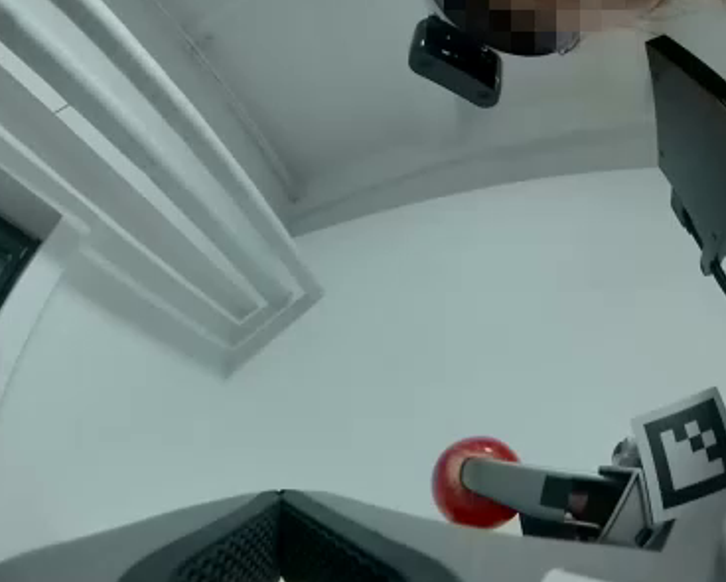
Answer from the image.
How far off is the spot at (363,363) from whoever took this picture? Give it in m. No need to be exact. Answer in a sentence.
Its depth is about 1.16 metres.
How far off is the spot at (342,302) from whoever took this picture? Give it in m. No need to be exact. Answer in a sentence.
Its depth is about 1.40 metres.
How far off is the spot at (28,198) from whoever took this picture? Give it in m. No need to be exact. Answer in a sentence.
Its depth is about 0.60 metres.
